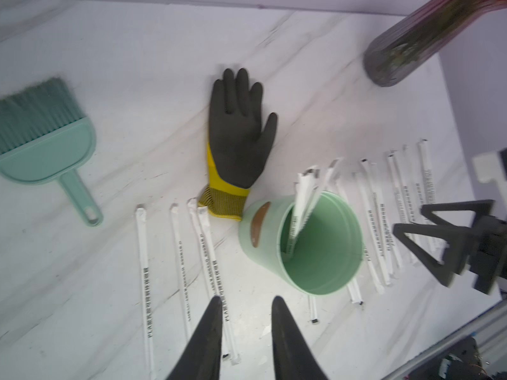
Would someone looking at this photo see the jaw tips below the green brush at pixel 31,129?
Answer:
Yes.
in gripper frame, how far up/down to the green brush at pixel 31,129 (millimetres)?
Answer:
24 millimetres up.
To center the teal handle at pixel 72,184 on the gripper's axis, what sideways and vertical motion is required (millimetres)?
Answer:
242 millimetres to the left and 40 millimetres down.
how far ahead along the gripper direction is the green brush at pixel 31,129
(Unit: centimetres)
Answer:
22.1 centimetres.
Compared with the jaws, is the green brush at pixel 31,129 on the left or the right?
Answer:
Left.
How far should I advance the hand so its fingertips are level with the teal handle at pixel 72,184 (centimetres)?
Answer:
20.0 centimetres.
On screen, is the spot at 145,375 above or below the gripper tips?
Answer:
Below.
